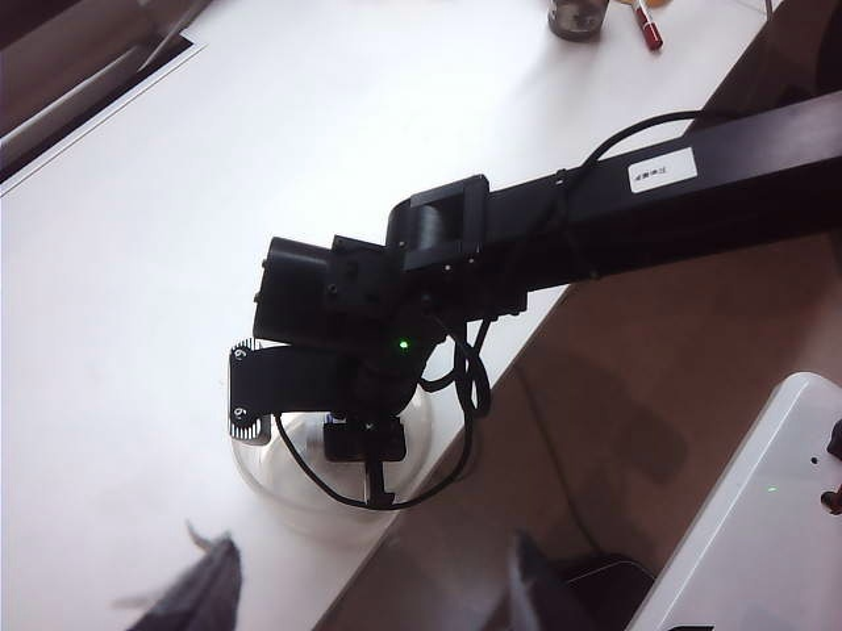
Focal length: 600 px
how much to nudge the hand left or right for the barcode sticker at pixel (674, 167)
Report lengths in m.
right 0.109
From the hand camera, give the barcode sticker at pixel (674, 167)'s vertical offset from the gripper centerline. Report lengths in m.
up 0.012
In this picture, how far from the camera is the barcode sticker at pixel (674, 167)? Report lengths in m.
0.251
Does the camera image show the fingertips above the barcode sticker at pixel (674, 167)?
no
